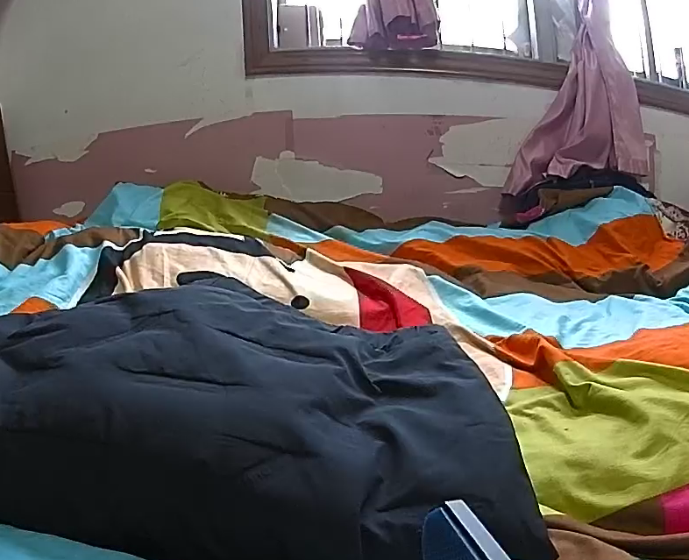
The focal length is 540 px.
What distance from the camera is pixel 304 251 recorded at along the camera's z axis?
106.5 centimetres

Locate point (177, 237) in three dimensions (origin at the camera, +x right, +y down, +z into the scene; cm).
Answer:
(-30.6, -8.1, 95.8)

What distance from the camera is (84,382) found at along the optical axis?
30.3 centimetres

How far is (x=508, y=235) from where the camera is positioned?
4.001ft

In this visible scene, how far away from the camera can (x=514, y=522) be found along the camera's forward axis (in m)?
0.28

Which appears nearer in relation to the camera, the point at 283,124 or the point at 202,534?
the point at 202,534

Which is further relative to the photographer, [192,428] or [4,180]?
[4,180]

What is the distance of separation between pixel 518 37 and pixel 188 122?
106.3 centimetres

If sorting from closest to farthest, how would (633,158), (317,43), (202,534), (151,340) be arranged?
(202,534)
(151,340)
(633,158)
(317,43)

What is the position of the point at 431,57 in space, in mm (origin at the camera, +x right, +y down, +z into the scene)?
(285, -646, 1471)

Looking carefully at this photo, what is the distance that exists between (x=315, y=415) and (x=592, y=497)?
0.802 ft

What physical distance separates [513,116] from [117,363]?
143.2cm

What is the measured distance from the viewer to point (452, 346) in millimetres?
472

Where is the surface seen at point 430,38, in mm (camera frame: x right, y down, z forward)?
(283, -691, 1432)

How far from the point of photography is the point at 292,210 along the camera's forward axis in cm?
139.5

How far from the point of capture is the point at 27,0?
148.4cm

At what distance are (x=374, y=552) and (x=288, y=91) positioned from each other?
4.764 feet

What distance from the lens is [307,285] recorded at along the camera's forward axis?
844 mm

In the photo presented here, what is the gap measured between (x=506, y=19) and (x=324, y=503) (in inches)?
63.61

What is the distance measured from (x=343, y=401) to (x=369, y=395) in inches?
1.58

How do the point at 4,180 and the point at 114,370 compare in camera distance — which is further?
the point at 4,180

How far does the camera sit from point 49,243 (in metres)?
0.97

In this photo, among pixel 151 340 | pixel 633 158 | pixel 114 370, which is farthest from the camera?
pixel 633 158
